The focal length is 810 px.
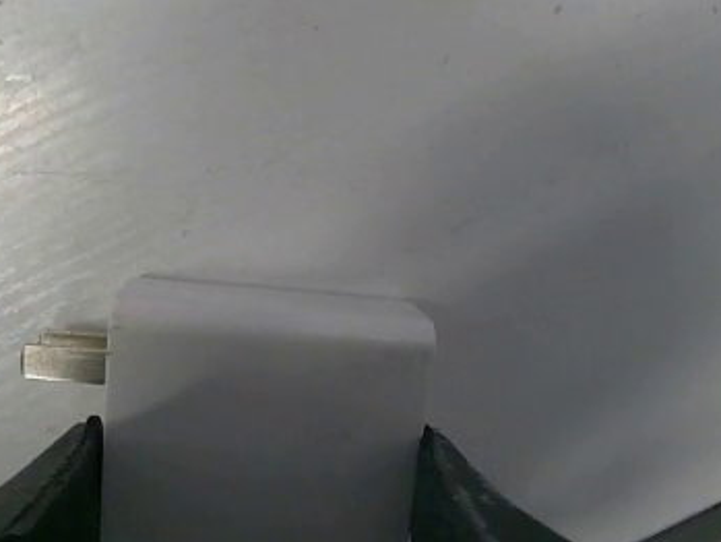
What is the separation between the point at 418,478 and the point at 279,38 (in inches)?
3.49

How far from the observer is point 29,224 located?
155 mm

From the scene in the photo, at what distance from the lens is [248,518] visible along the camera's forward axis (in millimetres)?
138

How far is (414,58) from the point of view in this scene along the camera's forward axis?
162 mm

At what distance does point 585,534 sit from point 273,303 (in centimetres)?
9.2

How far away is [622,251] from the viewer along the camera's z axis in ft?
0.566

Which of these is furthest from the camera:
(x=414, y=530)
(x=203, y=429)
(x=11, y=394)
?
(x=11, y=394)

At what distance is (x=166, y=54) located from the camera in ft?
0.508

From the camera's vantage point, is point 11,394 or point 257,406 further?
point 11,394

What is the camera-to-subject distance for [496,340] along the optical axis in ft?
0.560

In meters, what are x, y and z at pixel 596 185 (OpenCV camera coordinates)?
(0.047, -0.017, 0.170)

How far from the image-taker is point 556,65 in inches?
6.53

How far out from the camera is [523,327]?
17.1cm

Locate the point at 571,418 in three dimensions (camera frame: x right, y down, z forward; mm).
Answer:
(45, 32, 175)

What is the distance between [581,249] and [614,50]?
0.039m

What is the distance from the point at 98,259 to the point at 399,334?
0.206 ft

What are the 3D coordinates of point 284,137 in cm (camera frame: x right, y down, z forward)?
(-1.5, -2.6, 16.0)

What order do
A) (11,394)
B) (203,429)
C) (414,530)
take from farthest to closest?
1. (11,394)
2. (203,429)
3. (414,530)

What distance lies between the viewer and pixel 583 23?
166 mm

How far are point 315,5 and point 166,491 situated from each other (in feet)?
0.309

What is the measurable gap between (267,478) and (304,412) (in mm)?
14

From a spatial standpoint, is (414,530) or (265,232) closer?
(414,530)
